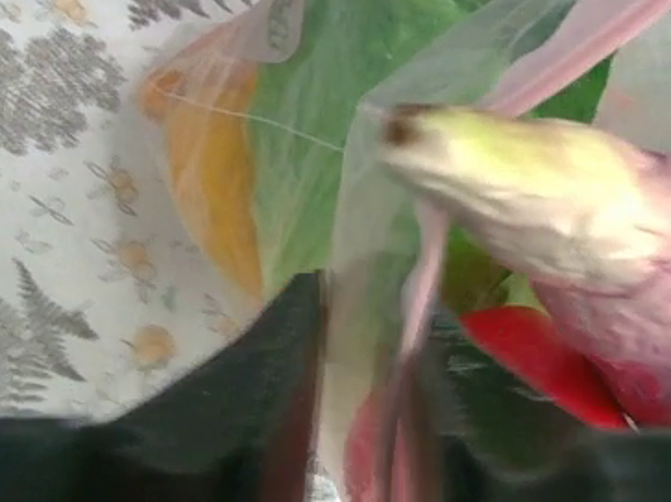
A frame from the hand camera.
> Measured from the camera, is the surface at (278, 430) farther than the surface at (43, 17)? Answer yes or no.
no
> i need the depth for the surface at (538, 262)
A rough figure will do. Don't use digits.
twelve centimetres
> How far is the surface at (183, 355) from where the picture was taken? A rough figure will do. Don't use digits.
thirty-seven centimetres
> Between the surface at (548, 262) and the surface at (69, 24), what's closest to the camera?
the surface at (548, 262)
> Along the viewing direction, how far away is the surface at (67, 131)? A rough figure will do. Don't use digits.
thirty-eight centimetres
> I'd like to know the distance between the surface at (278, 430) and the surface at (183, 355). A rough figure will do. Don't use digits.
twenty-nine centimetres
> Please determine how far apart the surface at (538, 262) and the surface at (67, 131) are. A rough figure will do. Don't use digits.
thirty-one centimetres
